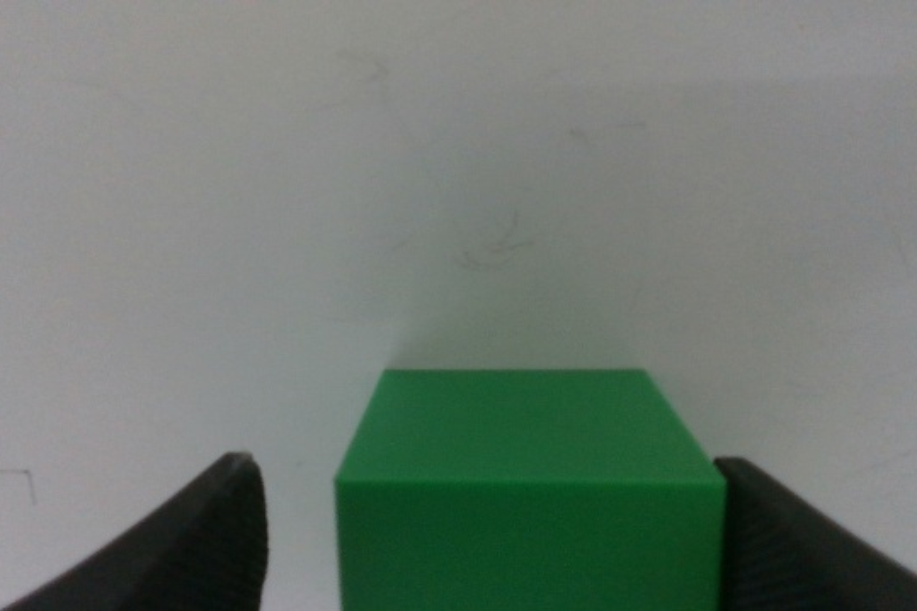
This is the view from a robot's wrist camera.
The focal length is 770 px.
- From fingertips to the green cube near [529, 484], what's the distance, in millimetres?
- 20 mm
